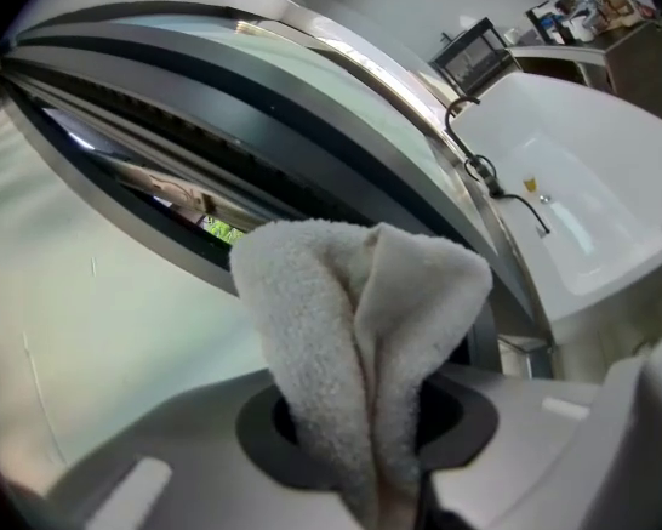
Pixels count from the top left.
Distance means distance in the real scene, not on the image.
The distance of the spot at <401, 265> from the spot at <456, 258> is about 1.0 inches.
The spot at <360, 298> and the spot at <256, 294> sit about 1.6 inches from each other.
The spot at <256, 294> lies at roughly 2.7 inches from the camera.
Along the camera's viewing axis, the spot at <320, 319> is 2.5 inches out.
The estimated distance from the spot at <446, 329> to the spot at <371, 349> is 1.3 inches.
